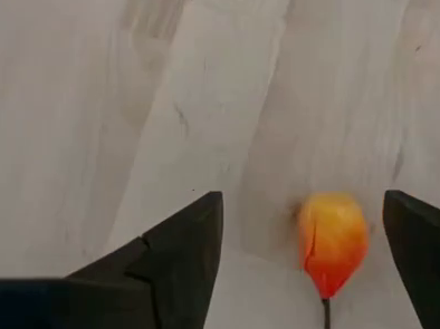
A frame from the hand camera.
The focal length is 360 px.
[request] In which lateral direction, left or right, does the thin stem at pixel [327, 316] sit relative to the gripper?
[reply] right
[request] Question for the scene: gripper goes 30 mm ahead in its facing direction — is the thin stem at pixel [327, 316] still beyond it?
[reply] no
